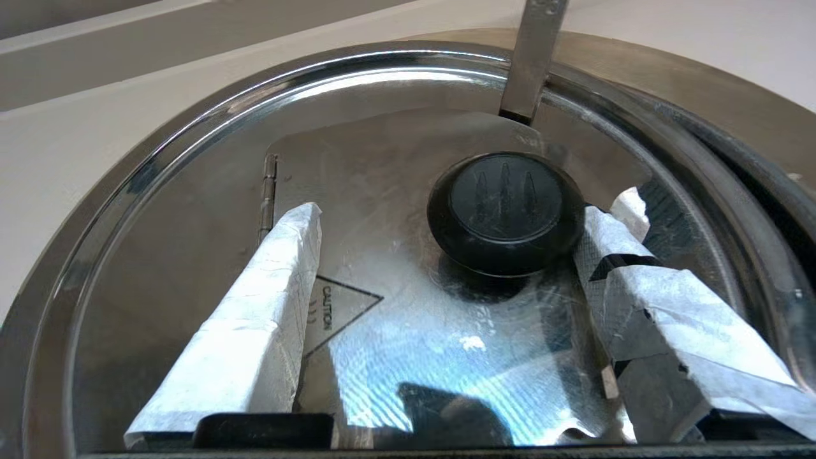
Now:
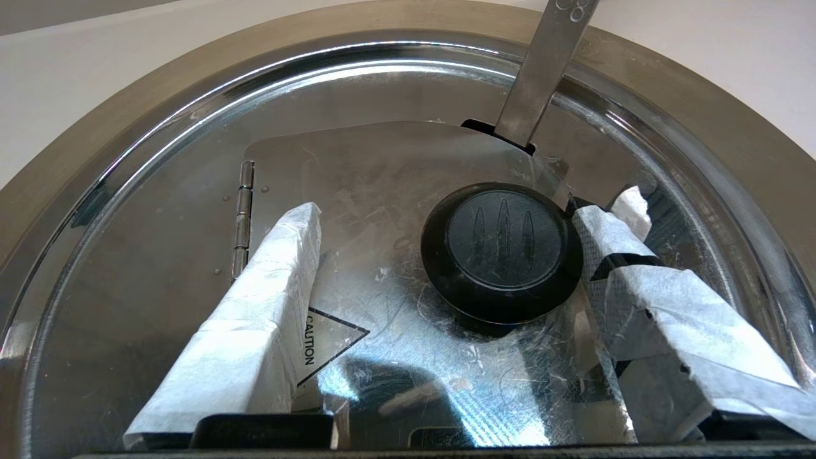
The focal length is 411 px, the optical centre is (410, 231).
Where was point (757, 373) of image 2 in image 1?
on the gripper
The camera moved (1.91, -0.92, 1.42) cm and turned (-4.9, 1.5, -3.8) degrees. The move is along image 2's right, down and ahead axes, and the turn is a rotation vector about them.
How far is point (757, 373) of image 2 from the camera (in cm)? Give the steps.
In image 1: it moves with the camera, so can't triangulate
Depth by eye ≈ 6.3 cm
